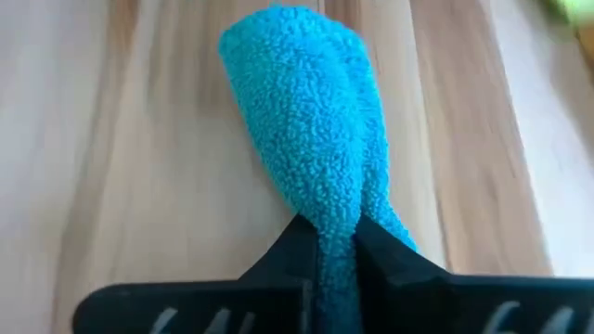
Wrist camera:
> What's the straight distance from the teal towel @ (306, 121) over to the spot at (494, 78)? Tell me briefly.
Straight line: 3.1 in.
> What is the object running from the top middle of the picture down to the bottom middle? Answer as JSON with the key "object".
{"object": "blue cloth"}
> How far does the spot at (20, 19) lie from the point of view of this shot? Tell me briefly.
The spot at (20, 19) sits about 4.2 in away.
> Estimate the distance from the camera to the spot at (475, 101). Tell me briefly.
4.4 in, roughly.
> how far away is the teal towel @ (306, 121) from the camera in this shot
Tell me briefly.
The teal towel @ (306, 121) sits about 3.8 in away.
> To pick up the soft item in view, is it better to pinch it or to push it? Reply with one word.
Pinch
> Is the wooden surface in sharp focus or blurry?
Blurry, with soft wood grain
